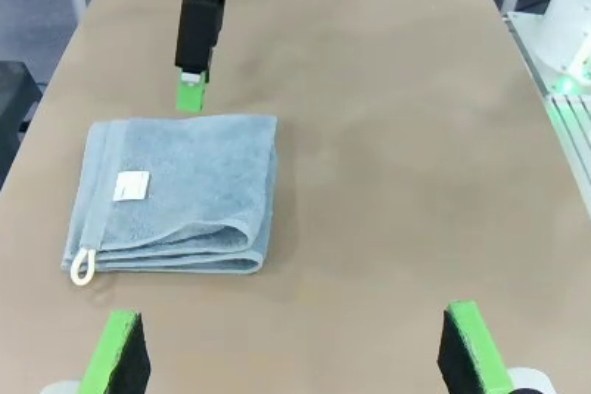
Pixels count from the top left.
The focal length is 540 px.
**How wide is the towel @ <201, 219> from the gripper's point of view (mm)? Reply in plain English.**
The towel @ <201, 219> measures 189 millimeters across.

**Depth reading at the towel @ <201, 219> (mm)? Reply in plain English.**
By my estimate, the towel @ <201, 219> is 471 millimeters from the camera.

